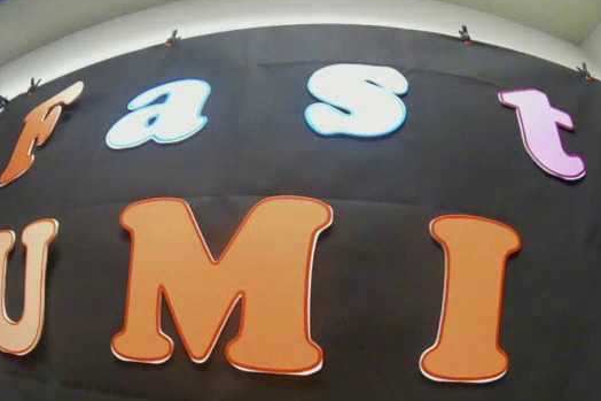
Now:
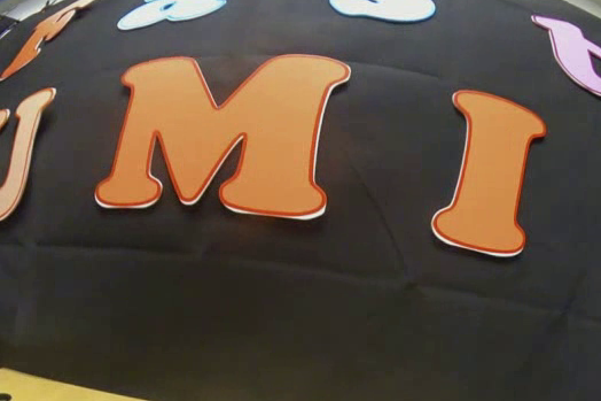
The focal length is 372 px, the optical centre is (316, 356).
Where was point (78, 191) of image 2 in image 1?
[95, 339]
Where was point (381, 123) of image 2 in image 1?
[365, 270]
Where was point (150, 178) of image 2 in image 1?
[161, 335]
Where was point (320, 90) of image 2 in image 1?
[306, 238]
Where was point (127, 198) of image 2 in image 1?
[142, 353]
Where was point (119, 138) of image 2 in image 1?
[127, 290]
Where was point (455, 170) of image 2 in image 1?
[438, 306]
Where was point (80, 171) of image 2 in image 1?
[94, 319]
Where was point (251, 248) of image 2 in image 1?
[260, 398]
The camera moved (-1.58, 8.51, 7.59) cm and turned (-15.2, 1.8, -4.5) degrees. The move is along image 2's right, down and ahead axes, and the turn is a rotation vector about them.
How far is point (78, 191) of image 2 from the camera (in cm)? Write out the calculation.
In image 1: (95, 339)
Lens distortion: too large to triangulate
Estimated depth: about 44.5 cm
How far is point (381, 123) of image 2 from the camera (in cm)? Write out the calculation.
In image 1: (365, 270)
Lens distortion: too large to triangulate
Estimated depth: about 41.3 cm
